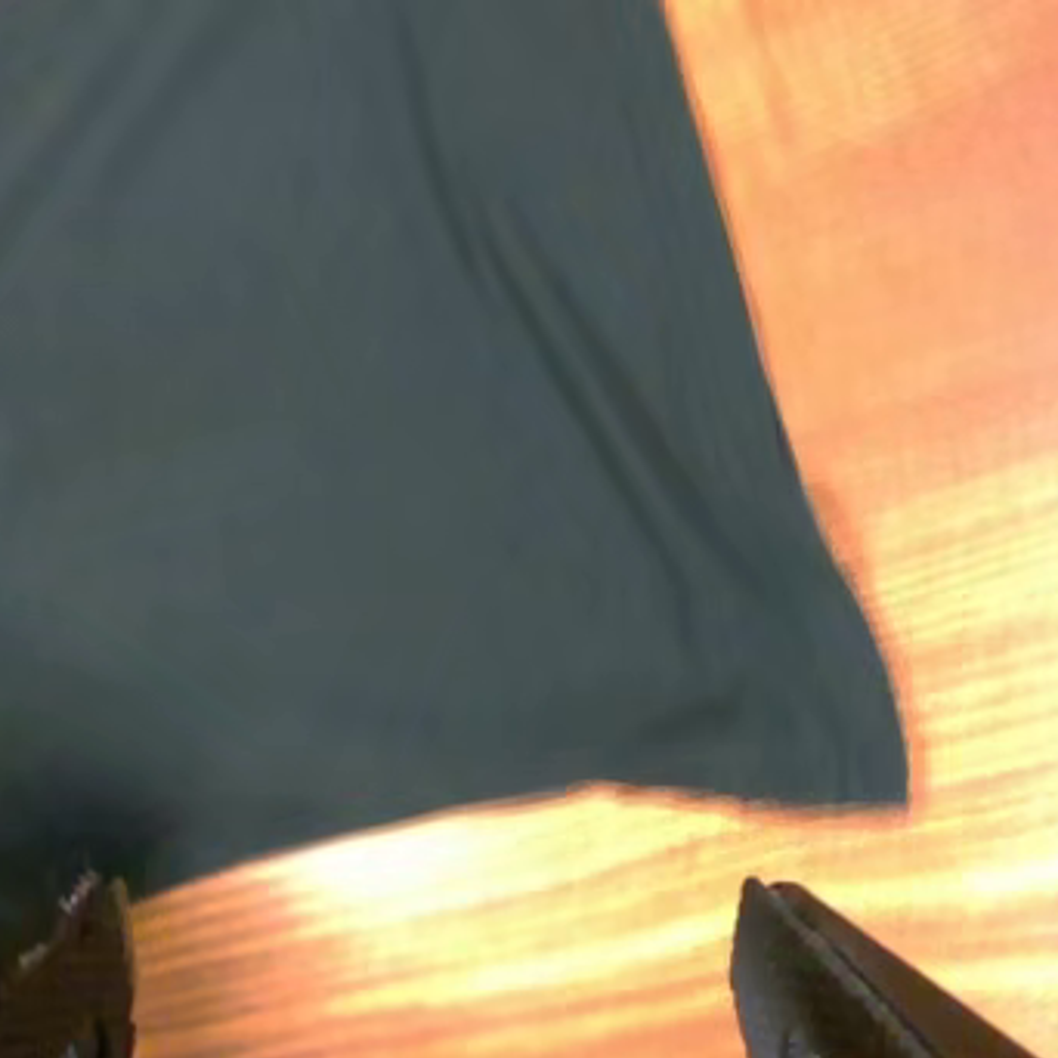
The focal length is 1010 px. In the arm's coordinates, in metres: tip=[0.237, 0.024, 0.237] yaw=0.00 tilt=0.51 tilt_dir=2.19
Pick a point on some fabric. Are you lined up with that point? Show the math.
Fabric: pixel (153, 496)
Spot straight below the gripper: (694, 645)
Offset right in the picture ≈ -0.212 m
Offset up in the picture ≈ 0.051 m
Picture right, in the arm's axes = (cos(yaw), sin(yaw)) = (cos(0.00), sin(0.00)) = (1.000, 0.000)
Picture up, in the arm's axes = (-sin(yaw), cos(yaw)) = (0.000, 1.000)
Move = offset right × picture right + offset up × picture up = -0.212 × (1.000, 0.000) + 0.051 × (0.000, 1.000) = (-0.212, 0.051) m
Target = tip + move = (0.237, 0.024) + (-0.212, 0.051) = (0.025, 0.075) m
Distance to move = √((-0.212)² + 0.051²) = 0.218 m
Lined up (within 0.02 m)? 0.218 ≥ 0.02, so no
